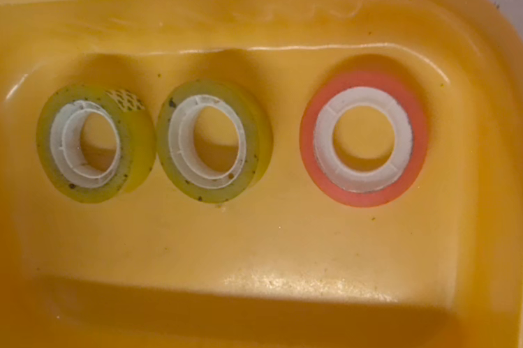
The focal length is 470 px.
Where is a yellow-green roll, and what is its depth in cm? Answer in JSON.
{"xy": [77, 102], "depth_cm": 20.2}
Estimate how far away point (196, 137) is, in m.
0.208
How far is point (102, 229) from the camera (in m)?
0.231
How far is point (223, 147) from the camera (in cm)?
20.8
